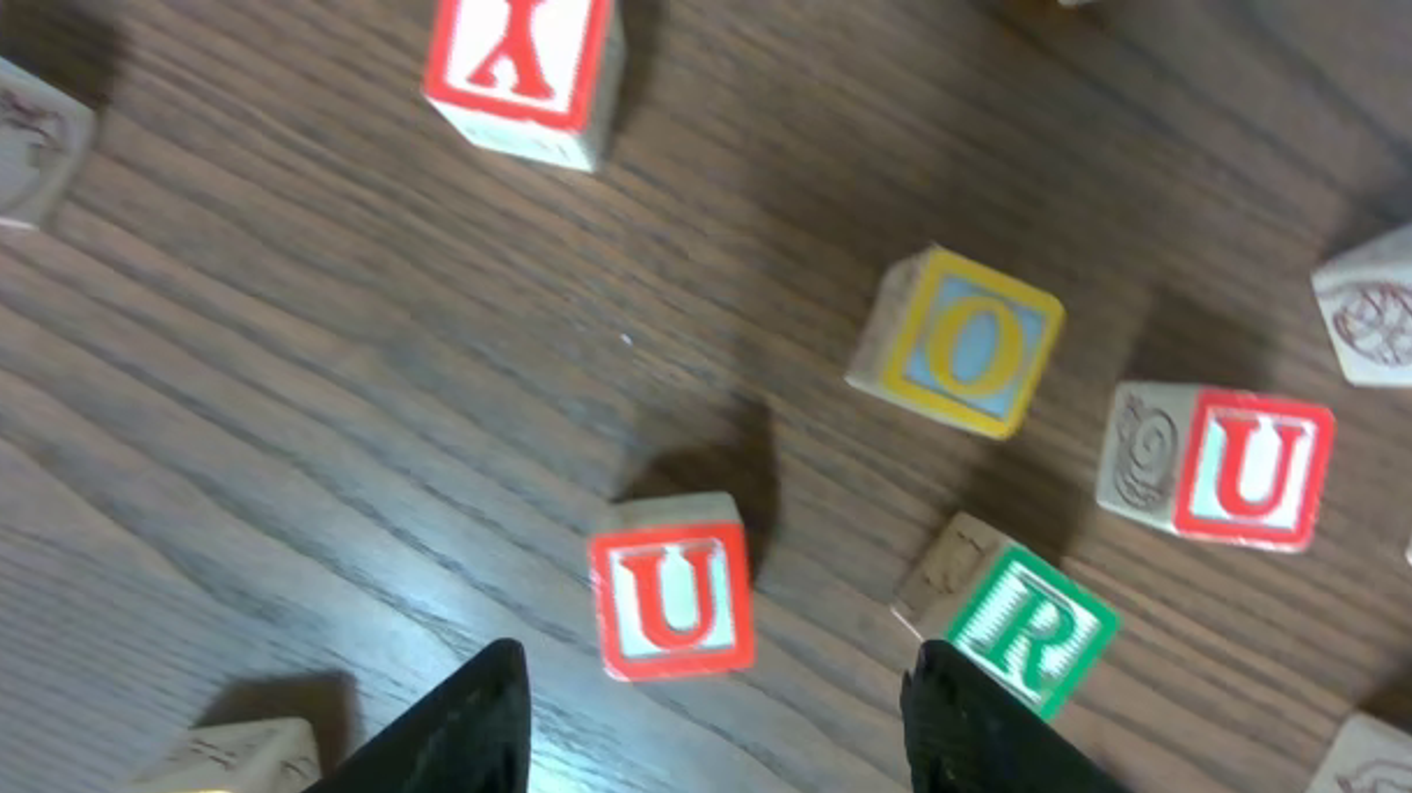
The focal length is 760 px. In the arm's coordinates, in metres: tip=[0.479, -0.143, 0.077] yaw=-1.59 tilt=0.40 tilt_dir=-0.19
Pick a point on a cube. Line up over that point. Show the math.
Cube: at (963, 328)
Going straight down, the gripper lands at: (689, 573)
Error right in the image ≈ 0.053 m
Error up in the image ≈ 0.049 m
Image right, in the arm's axes = (cos(yaw), sin(yaw)) = (cos(-1.59), sin(-1.59)) = (-0.019, -1.000)
Image up, in the arm's axes = (-sin(yaw), cos(yaw)) = (1.000, -0.019)
Move = error right * image right + error up * image up = 0.053 * (-0.019, -1.000) + 0.049 * (1.000, -0.019) = (0.048, -0.054) m
Goal = tip + move = (0.479, -0.143) + (0.048, -0.054) = (0.527, -0.197) m
Distance to move = sqrt(0.048^2 + (-0.054)^2) = 0.072 m
Already lined up (within 0.02 m)? 0.072 >= 0.02, so no
